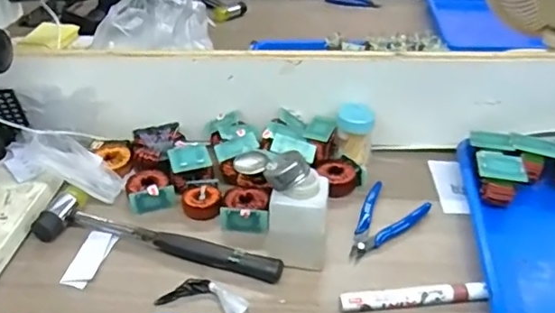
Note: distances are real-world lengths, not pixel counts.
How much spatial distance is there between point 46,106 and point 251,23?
603 mm

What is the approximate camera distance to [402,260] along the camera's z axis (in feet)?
1.846

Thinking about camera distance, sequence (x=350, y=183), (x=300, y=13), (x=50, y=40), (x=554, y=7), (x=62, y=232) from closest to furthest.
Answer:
(x=62, y=232)
(x=350, y=183)
(x=554, y=7)
(x=50, y=40)
(x=300, y=13)

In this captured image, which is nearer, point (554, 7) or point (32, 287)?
point (32, 287)

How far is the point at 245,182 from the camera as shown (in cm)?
62.7

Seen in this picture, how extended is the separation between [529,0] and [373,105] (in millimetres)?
281

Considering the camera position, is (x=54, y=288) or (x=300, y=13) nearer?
(x=54, y=288)

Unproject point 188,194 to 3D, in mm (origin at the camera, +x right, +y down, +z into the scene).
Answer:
(-103, 43, 619)

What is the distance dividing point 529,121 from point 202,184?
41.2 centimetres

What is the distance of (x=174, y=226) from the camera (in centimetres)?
60.9

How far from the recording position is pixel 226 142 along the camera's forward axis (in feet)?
2.117

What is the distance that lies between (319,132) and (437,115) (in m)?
0.154

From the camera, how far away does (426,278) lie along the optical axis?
0.543 metres

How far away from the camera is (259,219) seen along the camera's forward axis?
583 millimetres

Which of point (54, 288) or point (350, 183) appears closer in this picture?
point (54, 288)

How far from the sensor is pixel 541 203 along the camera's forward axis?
0.658 m

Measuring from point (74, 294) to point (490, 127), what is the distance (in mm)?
524

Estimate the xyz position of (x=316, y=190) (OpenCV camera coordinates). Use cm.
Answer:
(3.6, 3.2, 51.6)

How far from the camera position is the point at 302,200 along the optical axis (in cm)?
50.9

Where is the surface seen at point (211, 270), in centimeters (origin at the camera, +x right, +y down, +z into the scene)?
(-6.6, 11.3, 54.3)

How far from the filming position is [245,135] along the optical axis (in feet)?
2.127

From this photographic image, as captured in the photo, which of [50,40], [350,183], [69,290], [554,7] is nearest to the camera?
[69,290]

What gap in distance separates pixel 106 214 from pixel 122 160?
0.076m
